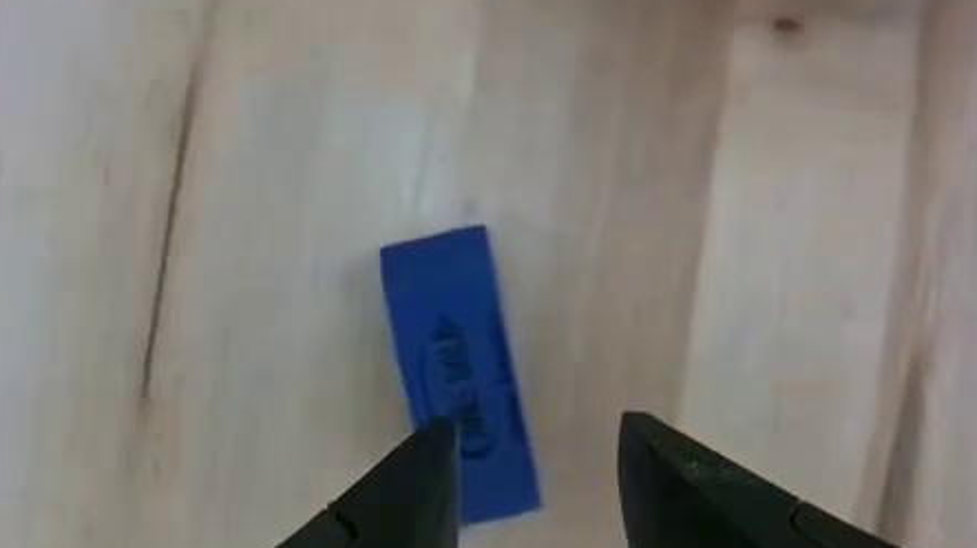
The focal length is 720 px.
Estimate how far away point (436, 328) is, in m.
0.114
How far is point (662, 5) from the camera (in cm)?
12.2
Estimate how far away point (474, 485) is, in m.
0.113
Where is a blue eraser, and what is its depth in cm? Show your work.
Pixel: (438, 268)
Endpoints: (430, 237), (488, 521)
Span in pixels = √((488 − 430)² + (521 − 237)²) = 290 px
Actual span ≈ 4.6 cm
Distance = focal length × actual span ÷ span in pixels = 720 × 4.6 ÷ 290 = 11.4 cm
